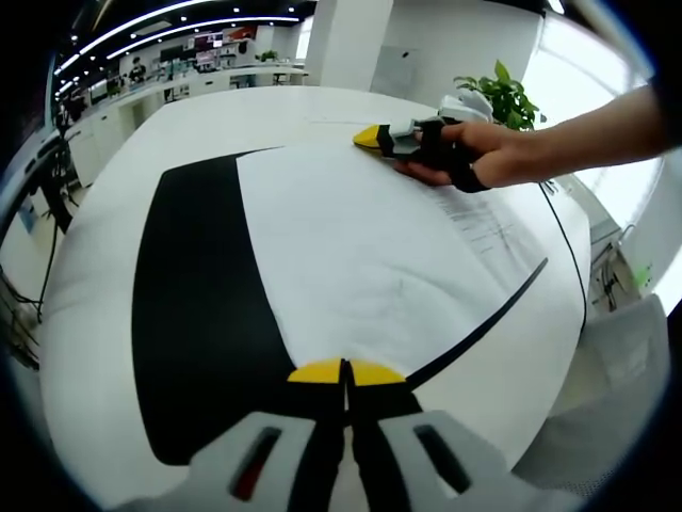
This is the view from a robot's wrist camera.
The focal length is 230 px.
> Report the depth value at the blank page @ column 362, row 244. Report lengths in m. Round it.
It's roughly 0.18 m from the lens.
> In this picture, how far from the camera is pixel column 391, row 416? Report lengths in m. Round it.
Pixel column 391, row 416 sits about 0.06 m away.
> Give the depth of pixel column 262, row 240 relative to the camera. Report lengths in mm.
Depth: 171 mm.
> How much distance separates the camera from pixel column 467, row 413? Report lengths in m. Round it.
I'd estimate 0.11 m.
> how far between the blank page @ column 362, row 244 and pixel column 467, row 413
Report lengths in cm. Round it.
Roughly 15 cm.
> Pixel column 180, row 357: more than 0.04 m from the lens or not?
Yes.
